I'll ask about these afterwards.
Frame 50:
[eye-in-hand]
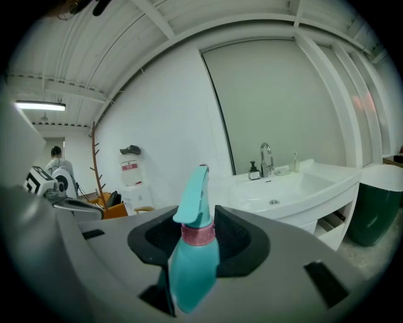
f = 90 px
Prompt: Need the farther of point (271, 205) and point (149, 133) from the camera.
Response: Point (149, 133)

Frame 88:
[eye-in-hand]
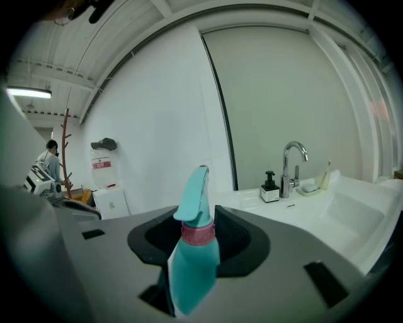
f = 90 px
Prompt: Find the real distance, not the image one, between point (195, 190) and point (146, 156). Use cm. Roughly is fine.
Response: Approximately 73 centimeters

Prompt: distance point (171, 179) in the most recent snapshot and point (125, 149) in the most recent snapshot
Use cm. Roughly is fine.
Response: Approximately 60 centimeters

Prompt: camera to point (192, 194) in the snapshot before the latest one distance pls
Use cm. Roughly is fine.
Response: Approximately 8 centimeters

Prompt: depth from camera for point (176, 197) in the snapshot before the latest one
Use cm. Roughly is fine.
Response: Approximately 102 centimeters

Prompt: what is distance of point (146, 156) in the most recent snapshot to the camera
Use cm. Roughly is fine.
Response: Approximately 68 centimeters

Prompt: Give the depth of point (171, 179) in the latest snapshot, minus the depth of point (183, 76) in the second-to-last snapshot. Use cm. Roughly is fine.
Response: -29 centimeters

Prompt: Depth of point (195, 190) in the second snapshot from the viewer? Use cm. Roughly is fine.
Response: Approximately 8 centimeters

